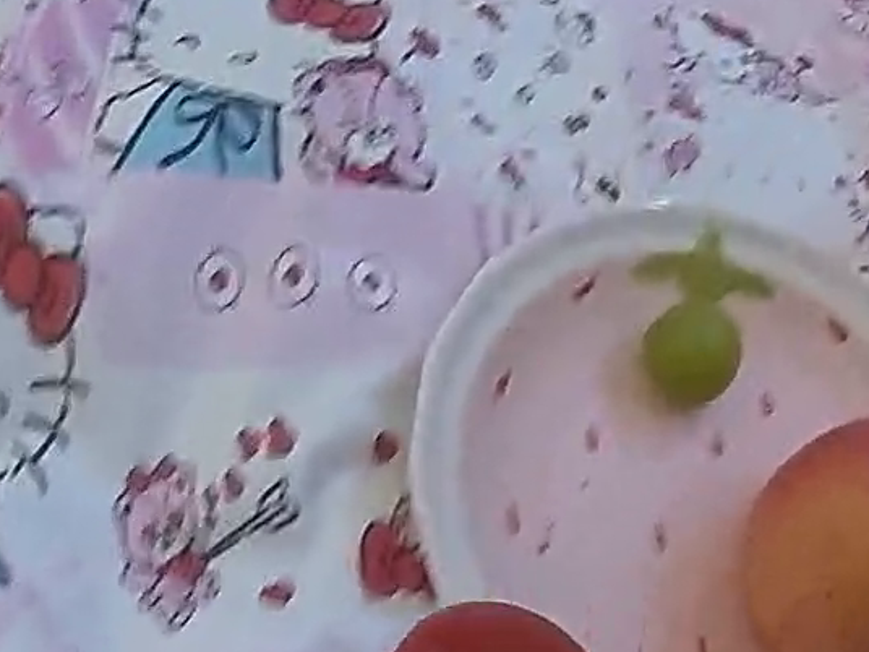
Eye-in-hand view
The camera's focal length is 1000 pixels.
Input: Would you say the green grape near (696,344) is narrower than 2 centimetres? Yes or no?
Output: No.
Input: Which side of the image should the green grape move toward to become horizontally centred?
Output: left
